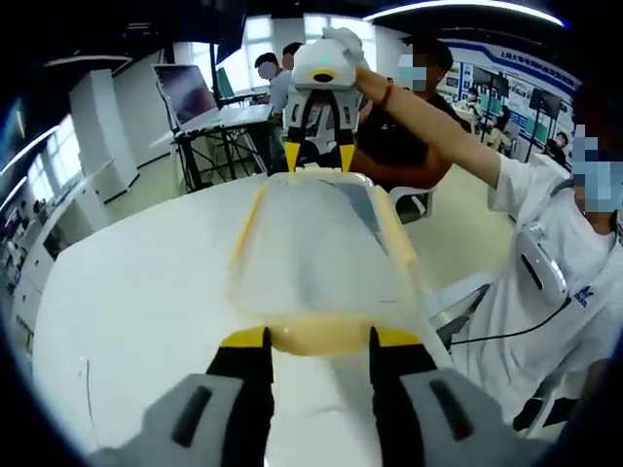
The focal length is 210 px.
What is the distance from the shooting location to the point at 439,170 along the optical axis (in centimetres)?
68.2

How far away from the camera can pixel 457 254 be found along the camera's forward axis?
1.178 m

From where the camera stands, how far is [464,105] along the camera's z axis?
2.182 metres

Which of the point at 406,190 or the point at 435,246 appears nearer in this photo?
the point at 406,190

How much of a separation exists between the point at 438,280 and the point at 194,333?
1236 mm

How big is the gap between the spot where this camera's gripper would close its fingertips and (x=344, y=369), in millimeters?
113

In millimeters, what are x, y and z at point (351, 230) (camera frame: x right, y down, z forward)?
(32, -2, 188)

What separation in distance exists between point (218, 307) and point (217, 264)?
0.079 meters

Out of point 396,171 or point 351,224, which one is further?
point 396,171

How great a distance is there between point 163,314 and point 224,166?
2.418 metres

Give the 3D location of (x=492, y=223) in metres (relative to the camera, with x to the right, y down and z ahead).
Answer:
(1.600, -0.086, 1.367)

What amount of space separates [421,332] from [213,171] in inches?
102.44

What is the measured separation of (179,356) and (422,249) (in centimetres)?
138.9

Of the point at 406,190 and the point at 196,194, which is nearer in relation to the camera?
the point at 196,194

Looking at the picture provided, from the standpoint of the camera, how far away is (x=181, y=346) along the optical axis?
192 mm

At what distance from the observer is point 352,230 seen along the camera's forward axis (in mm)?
187

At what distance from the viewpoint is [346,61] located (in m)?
0.175

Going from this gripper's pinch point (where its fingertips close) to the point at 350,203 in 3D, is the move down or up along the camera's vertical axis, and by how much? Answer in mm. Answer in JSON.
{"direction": "up", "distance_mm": 81}

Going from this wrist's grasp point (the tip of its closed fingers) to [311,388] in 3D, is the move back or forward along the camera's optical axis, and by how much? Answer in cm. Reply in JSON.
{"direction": "forward", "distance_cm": 4.2}

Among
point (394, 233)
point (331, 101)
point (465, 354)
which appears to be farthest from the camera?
point (465, 354)

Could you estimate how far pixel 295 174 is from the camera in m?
0.260

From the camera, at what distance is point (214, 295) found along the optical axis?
253 mm

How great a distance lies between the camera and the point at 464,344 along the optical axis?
33.9 cm

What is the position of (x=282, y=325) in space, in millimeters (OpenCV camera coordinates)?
(-20, 54, 109)

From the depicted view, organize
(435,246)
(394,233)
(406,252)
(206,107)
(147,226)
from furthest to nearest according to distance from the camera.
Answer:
(435,246)
(206,107)
(147,226)
(394,233)
(406,252)

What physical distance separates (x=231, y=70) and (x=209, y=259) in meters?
4.306

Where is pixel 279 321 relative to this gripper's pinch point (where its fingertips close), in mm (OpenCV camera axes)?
(-19, 1, -13)
